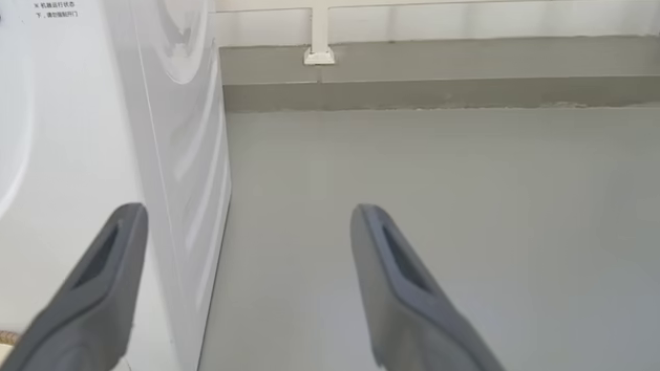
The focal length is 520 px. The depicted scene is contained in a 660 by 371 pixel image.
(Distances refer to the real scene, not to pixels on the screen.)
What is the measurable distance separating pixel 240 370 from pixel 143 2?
1.368ft

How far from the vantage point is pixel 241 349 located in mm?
610

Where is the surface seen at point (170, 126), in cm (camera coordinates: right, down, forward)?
(-14.2, -5.3, 44.3)

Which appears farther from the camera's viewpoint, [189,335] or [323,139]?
[323,139]

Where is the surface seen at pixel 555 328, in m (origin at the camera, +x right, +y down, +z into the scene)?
(0.255, 0.163, 0.663)

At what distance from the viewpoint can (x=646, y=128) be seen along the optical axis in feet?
3.385

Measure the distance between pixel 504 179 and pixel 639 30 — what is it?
60.9cm

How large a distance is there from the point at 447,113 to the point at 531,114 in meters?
0.156

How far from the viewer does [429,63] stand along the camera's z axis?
1.097m

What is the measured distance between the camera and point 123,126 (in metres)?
0.335

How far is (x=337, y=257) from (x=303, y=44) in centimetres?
55.8

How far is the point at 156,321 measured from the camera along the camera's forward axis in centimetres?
44.9

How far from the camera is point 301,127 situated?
1033 millimetres

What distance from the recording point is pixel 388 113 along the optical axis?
1.087 meters

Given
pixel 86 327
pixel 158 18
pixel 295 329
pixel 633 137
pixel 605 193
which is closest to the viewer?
pixel 86 327

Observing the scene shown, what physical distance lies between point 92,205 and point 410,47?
36.75 inches

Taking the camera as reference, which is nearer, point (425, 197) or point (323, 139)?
point (425, 197)

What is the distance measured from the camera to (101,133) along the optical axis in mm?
336

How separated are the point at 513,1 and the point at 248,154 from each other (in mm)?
671

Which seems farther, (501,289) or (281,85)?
(281,85)

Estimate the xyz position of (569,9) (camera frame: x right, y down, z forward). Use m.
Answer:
(0.510, -0.382, 1.174)

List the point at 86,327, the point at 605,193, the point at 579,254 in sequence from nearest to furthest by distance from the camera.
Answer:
1. the point at 86,327
2. the point at 579,254
3. the point at 605,193

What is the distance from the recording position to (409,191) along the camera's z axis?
869 mm
